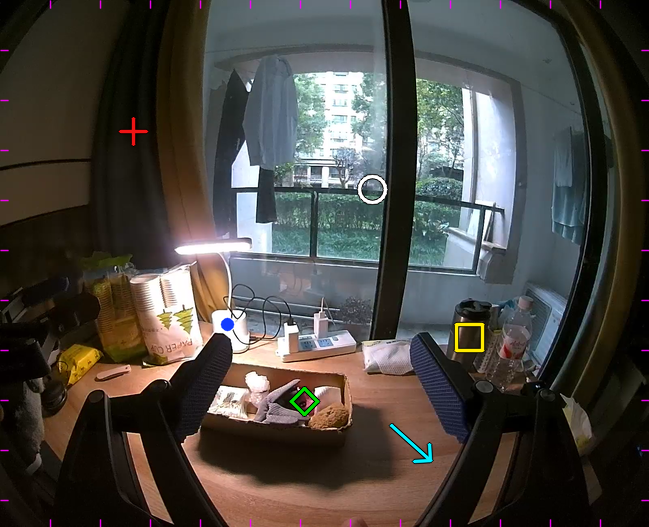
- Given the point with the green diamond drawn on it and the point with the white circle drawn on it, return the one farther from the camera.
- the point with the white circle drawn on it
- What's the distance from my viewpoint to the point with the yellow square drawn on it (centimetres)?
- about 46.5 centimetres
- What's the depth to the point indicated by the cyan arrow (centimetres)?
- about 28.4 centimetres
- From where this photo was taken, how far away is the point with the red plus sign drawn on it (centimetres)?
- about 44.3 centimetres
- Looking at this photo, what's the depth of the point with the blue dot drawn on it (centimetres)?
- about 58.7 centimetres
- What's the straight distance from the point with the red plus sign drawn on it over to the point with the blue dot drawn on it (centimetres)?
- about 58.0 centimetres
